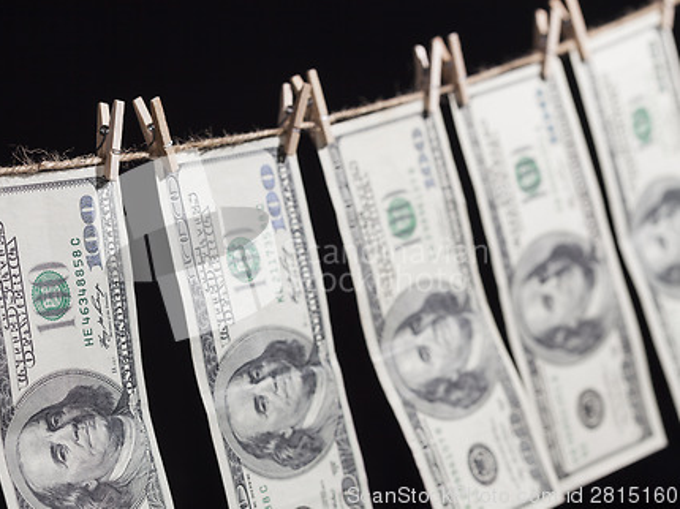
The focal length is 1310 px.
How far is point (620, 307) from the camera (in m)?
0.529
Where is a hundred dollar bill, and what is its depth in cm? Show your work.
Pixel: (557, 274)
Edge pixels: (506, 75), (611, 470)
Size in the image = √((611 − 506)² + (470 − 75)²) = 409 px
Actual size ≈ 15.9 cm
Distance from the camera = focal length × actual size / size in the image = 1310 × 15.9 / 409 = 50.9 cm
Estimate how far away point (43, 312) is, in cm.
41.4
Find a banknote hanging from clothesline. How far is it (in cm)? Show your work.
Pixel: (432, 313)
Edge pixels: (366, 117), (495, 506)
Size in the image = √((495 − 366)² + (506 − 117)²) = 410 px
Actual size ≈ 14.9 cm
Distance from the camera = focal length × actual size / size in the image = 1310 × 14.9 / 410 = 47.6 cm
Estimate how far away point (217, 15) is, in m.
0.459
